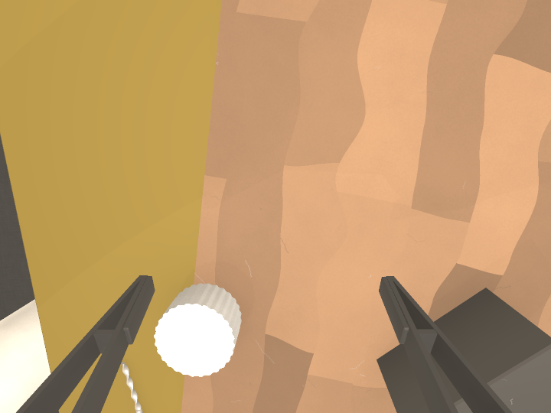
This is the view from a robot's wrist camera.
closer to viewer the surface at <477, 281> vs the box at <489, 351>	the box at <489, 351>
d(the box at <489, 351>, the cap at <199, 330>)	0.123 m
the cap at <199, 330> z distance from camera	0.155 m
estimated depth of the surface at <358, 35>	0.148 m
